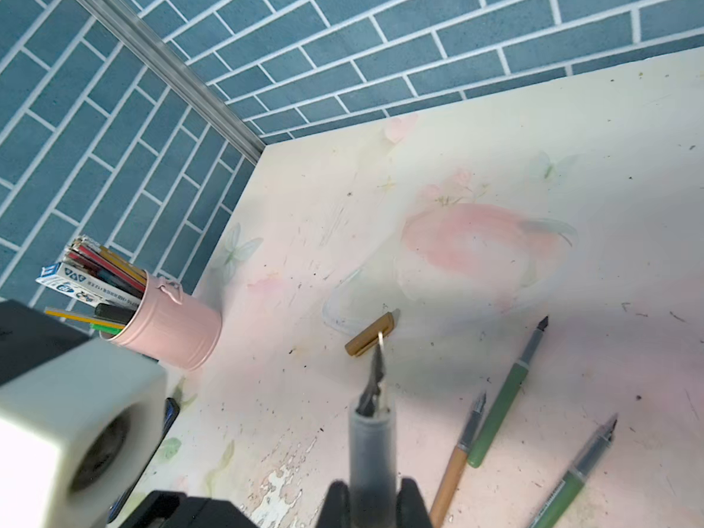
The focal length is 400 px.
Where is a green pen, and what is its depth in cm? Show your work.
Pixel: (518, 372)
Opposite edges: (470, 466), (546, 316)
Size in pixels = √((546 - 470)² + (466 - 316)²) = 168 px
Physical size ≈ 12.3 cm
Depth = focal length × physical size / size in pixels = 400 × 12.3 / 168 = 29.3 cm
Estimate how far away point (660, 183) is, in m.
0.32
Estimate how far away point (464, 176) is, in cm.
44.2
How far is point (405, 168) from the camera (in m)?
0.50
